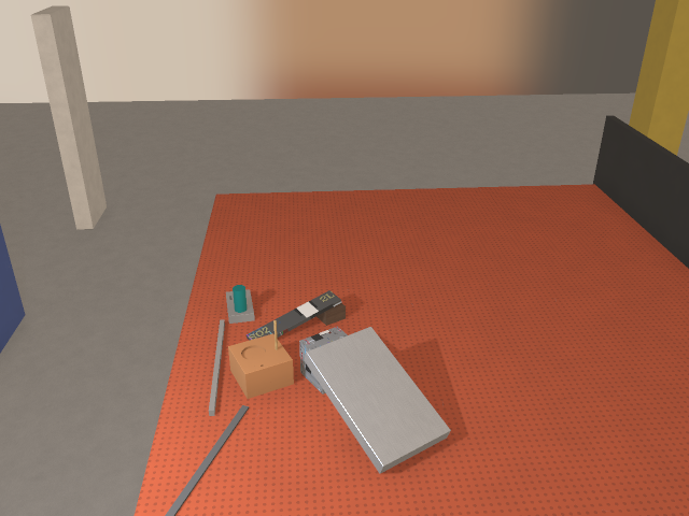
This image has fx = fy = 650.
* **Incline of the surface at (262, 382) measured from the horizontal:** 90°
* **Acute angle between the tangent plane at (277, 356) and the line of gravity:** 90°
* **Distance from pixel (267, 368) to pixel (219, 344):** 159 mm
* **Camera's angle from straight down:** 62°
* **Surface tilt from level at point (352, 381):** 19°
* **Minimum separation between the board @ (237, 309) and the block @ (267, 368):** 125 mm
